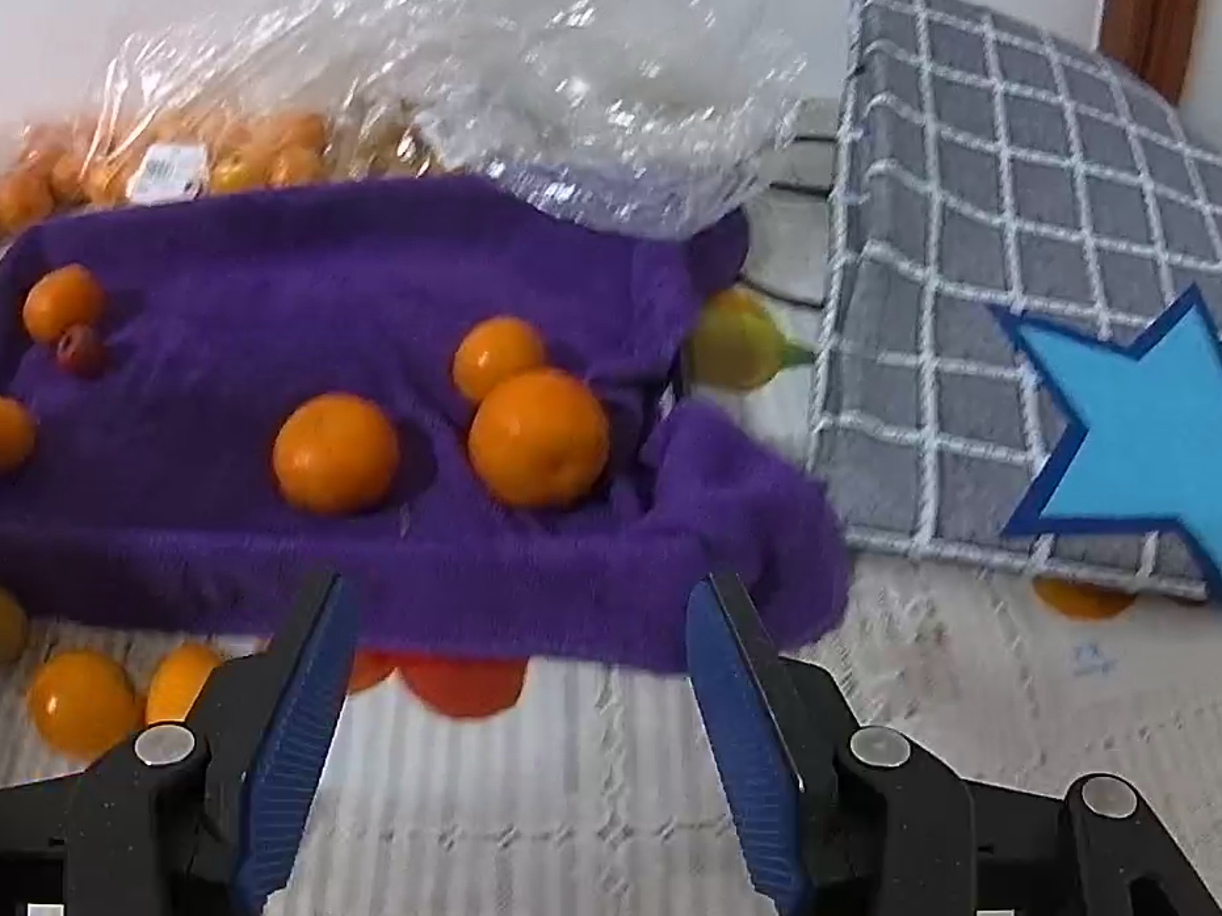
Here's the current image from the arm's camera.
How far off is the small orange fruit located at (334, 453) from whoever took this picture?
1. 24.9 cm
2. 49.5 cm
1
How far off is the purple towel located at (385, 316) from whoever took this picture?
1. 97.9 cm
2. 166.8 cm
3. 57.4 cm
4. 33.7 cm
4
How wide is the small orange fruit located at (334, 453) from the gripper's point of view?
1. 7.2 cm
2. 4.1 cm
2
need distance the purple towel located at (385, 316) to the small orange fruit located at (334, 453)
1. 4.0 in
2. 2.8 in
1
